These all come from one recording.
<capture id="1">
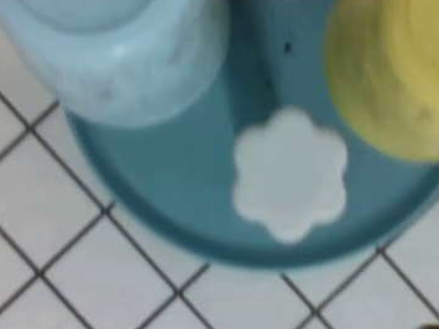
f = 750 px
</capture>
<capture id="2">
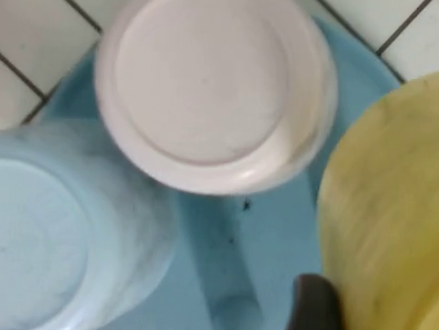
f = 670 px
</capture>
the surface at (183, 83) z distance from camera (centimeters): 17.2
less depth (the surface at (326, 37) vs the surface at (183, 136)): surface at (183, 136)
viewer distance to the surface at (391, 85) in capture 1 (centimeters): 21.9
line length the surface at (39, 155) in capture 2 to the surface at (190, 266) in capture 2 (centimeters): 14.7
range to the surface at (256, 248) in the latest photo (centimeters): 30.6
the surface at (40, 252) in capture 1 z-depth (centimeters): 34.7
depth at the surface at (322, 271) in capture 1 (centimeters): 34.1
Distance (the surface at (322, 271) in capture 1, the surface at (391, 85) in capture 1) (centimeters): 14.2
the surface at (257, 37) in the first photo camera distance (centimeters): 33.9
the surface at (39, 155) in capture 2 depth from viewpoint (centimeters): 17.4
